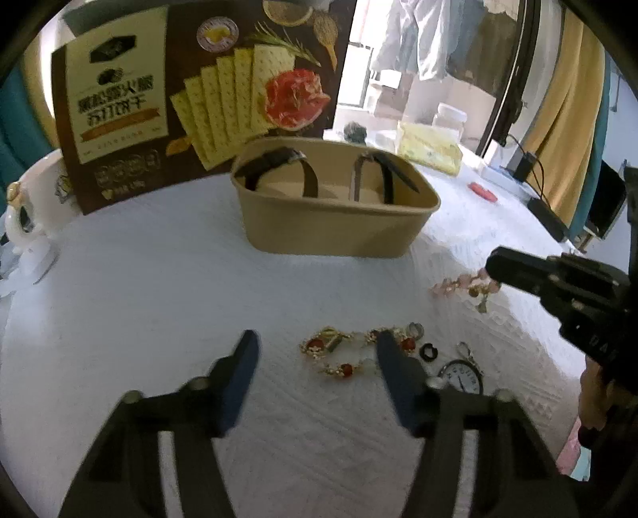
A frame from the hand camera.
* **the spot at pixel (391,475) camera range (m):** 0.094
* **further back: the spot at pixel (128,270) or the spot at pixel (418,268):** spot at pixel (418,268)
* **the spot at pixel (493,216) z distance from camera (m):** 0.295
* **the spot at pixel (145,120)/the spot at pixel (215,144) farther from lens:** spot at pixel (215,144)
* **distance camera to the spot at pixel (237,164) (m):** 0.169
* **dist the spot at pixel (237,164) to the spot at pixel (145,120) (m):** 0.129
